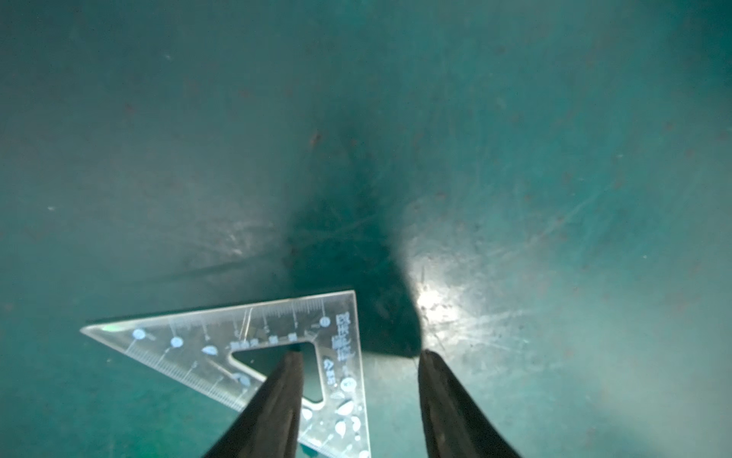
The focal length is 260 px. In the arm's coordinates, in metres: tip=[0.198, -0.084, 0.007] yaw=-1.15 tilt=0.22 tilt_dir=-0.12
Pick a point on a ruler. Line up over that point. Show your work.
Ruler: at (186, 344)
Where the gripper would land: (362, 362)
Gap right in the image ~ -0.061 m
Gap up in the image ~ 0.013 m
Image right, in the arm's axes = (cos(yaw), sin(yaw)) = (cos(-1.15), sin(-1.15)) = (0.408, -0.913)
Image up, in the arm's axes = (-sin(yaw), cos(yaw)) = (0.913, 0.408)
Move = gap right * image right + gap up * image up = -0.061 * (0.408, -0.913) + 0.013 * (0.913, 0.408) = (-0.013, 0.061) m
Goal = tip + move = (0.198, -0.084) + (-0.013, 0.061) = (0.185, -0.023) m
Length of the move = sqrt((-0.013)**2 + 0.061**2) = 0.062 m
Lined up to begin with (within 0.02 m)? 0.062 >= 0.02, so no
